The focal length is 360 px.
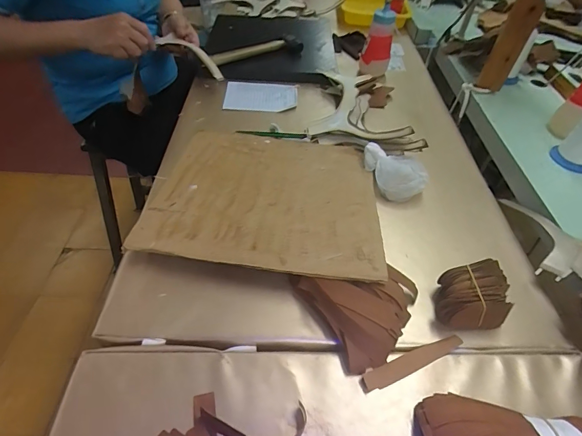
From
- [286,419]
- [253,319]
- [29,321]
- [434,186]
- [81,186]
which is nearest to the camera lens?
[286,419]

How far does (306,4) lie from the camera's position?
2.914 ft

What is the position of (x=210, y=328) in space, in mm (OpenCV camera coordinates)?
(-87, 120, 393)

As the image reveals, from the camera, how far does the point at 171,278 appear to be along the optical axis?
1.398 ft

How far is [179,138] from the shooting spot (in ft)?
2.01

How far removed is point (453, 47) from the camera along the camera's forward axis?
0.81m

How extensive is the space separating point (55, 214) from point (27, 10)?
90.1cm

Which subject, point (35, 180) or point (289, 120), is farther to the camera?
point (35, 180)

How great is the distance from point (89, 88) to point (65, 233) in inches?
29.83

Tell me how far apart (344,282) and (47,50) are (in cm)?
64.9

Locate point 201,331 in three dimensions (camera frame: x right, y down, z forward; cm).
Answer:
(-9.6, 12.2, 39.0)

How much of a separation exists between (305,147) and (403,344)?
341 mm

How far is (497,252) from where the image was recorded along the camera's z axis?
48.6cm

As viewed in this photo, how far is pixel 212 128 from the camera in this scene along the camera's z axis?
24.30 inches

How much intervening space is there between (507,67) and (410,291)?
502mm

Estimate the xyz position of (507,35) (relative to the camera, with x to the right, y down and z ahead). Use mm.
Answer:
(374, -316, 625)

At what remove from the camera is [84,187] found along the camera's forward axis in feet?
4.30

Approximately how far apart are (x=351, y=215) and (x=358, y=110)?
9.59 inches

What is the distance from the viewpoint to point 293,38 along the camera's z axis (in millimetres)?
765

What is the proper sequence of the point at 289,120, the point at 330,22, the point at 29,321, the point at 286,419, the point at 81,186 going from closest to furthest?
the point at 286,419 < the point at 289,120 < the point at 330,22 < the point at 29,321 < the point at 81,186

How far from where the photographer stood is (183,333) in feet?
1.27

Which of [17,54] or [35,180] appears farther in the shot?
[35,180]

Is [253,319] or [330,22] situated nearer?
[253,319]
